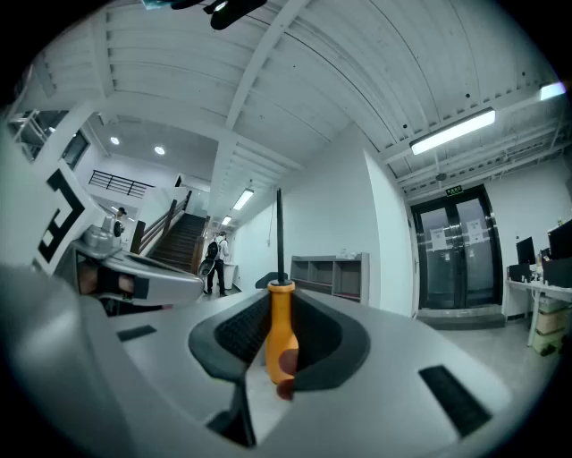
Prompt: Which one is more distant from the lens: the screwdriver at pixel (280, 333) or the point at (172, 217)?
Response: the point at (172, 217)

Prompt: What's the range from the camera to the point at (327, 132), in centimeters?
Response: 153.3 cm

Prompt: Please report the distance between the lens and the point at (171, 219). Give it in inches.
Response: 152.6 in

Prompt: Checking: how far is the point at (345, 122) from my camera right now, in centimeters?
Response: 134.8 cm

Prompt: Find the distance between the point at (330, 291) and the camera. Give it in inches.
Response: 44.9 in

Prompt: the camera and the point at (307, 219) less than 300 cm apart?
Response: yep

